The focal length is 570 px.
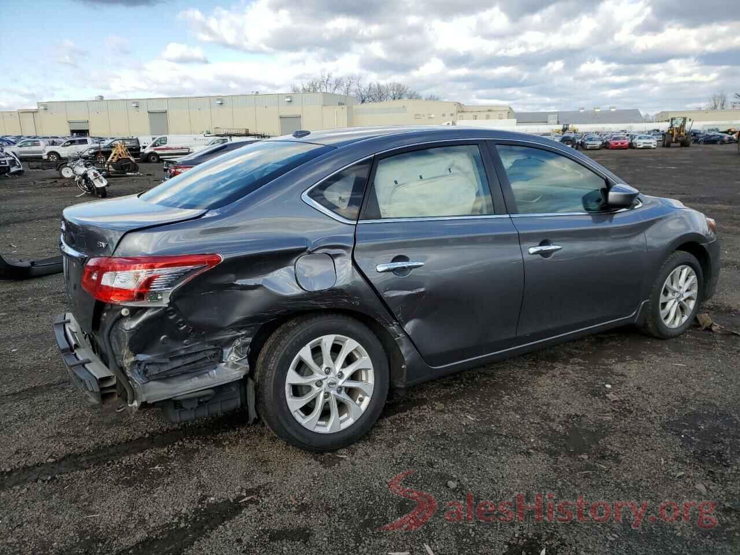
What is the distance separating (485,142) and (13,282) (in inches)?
237

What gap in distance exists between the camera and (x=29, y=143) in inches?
1485

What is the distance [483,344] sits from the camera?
3.46 metres

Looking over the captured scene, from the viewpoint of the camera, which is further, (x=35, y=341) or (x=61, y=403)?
(x=35, y=341)

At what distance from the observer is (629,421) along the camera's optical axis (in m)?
3.37

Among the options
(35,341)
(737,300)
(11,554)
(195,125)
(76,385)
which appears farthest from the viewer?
(195,125)

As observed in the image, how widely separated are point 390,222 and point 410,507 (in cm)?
144

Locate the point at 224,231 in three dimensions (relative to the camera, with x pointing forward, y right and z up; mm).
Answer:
(2695, -693, 218)

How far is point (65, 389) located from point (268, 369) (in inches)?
75.0

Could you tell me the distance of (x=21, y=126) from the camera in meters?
74.4

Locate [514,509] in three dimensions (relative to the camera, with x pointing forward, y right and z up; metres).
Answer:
(2.59, 0.66, -1.06)

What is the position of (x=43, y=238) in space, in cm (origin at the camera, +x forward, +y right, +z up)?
(1004, -578, 69)

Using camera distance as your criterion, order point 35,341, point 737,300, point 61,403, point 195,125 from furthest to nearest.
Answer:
point 195,125 → point 737,300 → point 35,341 → point 61,403

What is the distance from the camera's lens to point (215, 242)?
2.65 metres

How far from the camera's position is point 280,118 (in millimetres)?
68000

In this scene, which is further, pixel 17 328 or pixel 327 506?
pixel 17 328

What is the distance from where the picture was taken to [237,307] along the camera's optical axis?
8.86 ft

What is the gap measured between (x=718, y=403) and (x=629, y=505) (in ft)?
4.61

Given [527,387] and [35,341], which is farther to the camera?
[35,341]

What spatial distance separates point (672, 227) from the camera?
171 inches

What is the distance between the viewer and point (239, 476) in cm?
284

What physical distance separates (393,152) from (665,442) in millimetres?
2208

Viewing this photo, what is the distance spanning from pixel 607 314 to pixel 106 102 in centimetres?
7961
